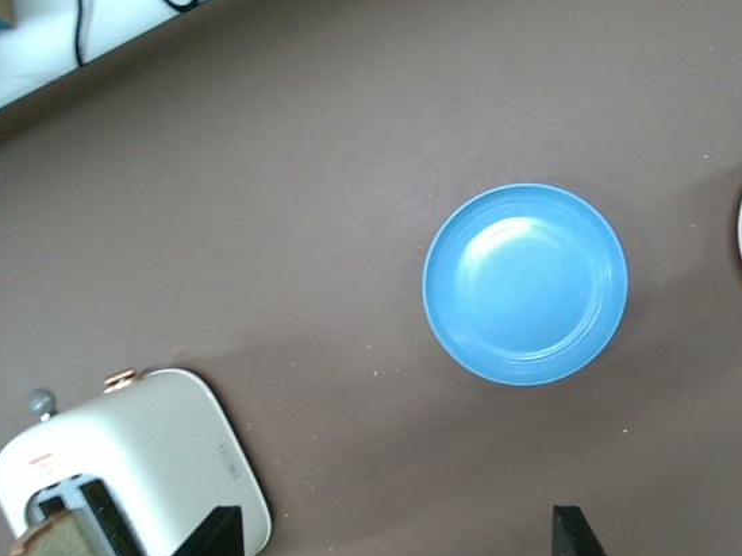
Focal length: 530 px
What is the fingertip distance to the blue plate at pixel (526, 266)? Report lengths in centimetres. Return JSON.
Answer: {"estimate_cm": 40}
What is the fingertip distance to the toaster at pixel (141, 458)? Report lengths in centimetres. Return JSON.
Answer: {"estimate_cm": 36}
